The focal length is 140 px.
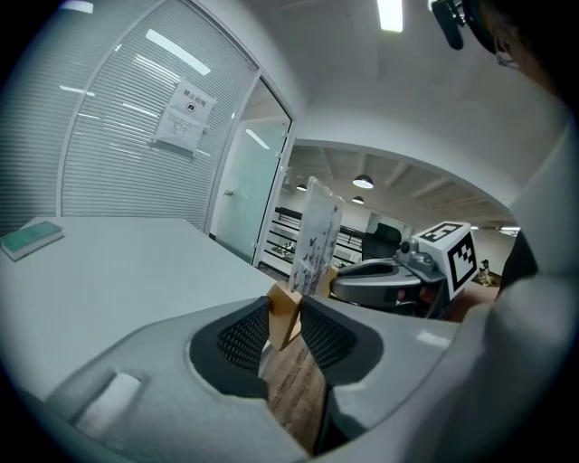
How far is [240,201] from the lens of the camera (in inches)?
86.09

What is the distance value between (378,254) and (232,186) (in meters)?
2.363

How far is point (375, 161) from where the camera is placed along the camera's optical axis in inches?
145.79

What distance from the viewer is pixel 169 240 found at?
0.510 meters

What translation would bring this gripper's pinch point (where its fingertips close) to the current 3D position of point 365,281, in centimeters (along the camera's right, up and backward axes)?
(8.0, -0.5, -2.8)

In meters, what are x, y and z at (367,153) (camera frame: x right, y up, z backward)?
(1.165, 1.126, -1.674)

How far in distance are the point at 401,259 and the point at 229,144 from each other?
4.557 feet

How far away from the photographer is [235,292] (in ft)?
1.246

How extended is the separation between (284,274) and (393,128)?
2.798 meters

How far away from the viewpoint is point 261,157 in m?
1.985

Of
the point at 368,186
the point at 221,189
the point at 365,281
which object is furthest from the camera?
the point at 368,186

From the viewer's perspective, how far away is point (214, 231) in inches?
97.92

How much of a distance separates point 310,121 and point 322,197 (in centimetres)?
247.5

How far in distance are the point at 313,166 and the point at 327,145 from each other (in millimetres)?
3682

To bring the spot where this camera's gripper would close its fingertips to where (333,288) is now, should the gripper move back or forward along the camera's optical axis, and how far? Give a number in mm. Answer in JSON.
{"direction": "forward", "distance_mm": 44}

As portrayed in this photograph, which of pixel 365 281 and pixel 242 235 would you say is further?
pixel 242 235

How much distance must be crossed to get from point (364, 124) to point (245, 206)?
222.3cm

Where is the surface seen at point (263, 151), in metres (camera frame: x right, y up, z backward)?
(-0.379, 1.245, -1.963)

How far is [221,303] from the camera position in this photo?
1.039 ft

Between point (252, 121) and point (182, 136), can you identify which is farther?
point (252, 121)

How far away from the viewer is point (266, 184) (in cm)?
199.0

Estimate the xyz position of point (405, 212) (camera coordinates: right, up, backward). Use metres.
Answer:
(4.981, 0.771, -4.703)

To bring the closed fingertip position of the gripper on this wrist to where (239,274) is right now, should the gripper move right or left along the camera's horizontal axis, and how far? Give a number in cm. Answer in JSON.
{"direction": "left", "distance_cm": 18.9}

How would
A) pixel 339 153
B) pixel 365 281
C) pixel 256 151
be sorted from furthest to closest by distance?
pixel 339 153
pixel 256 151
pixel 365 281

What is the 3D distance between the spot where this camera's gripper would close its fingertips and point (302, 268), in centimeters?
2.2

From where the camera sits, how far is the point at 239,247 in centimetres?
228.4

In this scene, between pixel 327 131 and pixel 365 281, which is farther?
pixel 327 131
